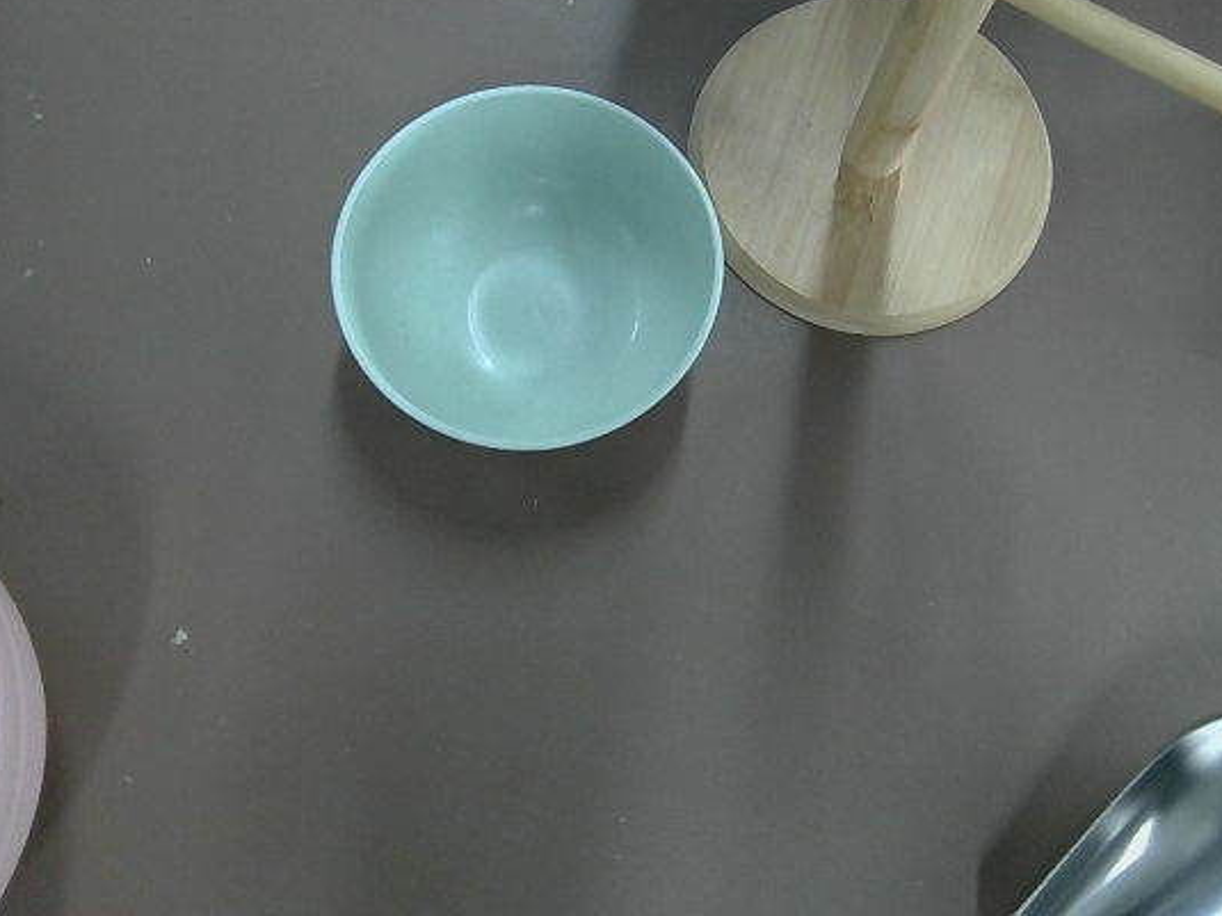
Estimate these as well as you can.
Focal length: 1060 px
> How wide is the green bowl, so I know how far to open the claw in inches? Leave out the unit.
5.2
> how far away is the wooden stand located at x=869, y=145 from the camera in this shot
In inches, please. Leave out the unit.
15.9
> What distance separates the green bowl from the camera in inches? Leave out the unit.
16.3
